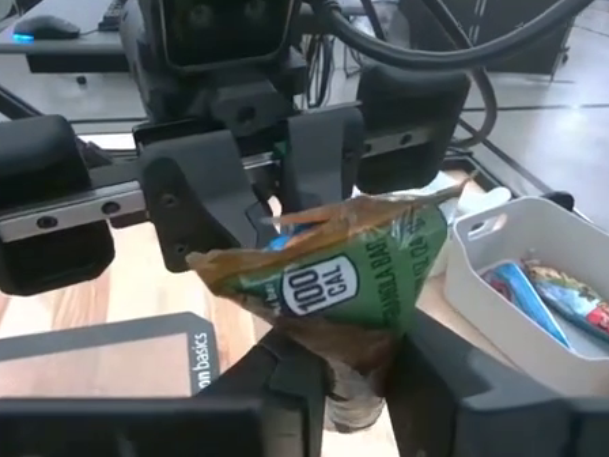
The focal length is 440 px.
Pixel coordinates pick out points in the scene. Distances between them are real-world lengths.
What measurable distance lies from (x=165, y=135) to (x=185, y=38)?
0.104ft

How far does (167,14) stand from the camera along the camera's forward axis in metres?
0.14

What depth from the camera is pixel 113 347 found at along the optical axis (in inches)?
14.90

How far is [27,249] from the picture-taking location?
149 mm

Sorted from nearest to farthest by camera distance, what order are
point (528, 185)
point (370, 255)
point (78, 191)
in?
point (370, 255), point (78, 191), point (528, 185)

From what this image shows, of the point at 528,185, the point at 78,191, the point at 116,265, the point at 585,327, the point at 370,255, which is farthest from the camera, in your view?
the point at 528,185

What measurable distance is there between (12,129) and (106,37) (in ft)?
3.08

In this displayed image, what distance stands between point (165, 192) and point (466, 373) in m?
0.11

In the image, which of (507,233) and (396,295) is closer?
(396,295)

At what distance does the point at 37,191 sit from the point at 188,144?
50 millimetres

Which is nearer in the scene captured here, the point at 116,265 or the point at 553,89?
the point at 116,265

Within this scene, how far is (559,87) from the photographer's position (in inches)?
152.42

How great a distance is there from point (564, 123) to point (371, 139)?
12.353 feet

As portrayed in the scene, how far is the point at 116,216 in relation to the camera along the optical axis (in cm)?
15.5

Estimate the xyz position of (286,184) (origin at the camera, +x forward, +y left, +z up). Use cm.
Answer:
(15.5, 0.6, 1.5)

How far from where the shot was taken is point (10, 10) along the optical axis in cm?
397.7

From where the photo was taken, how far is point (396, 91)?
169 mm

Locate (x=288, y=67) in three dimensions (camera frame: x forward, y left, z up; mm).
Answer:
(166, 6, 60)

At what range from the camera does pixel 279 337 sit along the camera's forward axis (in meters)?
0.08

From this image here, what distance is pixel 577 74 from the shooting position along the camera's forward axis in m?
4.12

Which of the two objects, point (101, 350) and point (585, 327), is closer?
point (101, 350)

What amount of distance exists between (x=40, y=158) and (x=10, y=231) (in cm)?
2.8

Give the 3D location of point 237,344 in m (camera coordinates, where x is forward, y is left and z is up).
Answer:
(0.389, 0.059, -0.102)
